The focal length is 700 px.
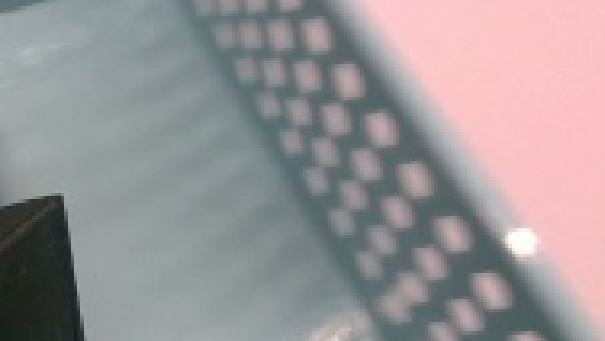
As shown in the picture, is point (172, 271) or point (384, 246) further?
point (172, 271)

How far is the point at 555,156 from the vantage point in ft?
0.821

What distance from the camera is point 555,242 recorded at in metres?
0.232

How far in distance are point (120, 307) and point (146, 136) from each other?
0.193 feet

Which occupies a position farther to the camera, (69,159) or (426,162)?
(69,159)

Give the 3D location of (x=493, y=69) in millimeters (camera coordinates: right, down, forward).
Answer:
(73, -38, 268)

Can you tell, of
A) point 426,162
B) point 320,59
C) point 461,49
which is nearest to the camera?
point 426,162

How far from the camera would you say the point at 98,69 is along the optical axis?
0.245m

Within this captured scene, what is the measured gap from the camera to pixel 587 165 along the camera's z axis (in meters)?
0.250

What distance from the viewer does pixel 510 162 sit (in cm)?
24.7

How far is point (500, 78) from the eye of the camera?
10.46 inches

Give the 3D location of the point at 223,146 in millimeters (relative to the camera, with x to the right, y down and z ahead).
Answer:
(-26, -7, 235)

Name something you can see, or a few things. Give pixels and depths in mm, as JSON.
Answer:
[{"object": "basket wall", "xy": [439, 281], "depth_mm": 165}]

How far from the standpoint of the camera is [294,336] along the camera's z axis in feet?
0.671

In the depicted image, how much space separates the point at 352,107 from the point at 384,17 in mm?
110

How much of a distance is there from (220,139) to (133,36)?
2.00 inches

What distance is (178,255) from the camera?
8.42 inches

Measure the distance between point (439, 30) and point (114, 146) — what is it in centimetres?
13.0
